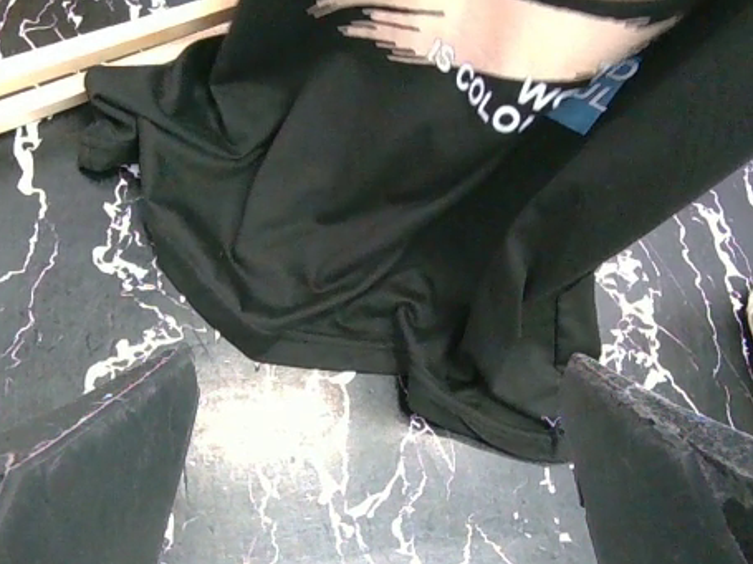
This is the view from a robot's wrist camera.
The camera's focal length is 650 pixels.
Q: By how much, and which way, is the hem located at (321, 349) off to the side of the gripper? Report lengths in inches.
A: Left by 1.4 inches
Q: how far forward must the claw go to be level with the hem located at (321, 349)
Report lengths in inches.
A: Around 5.1 inches
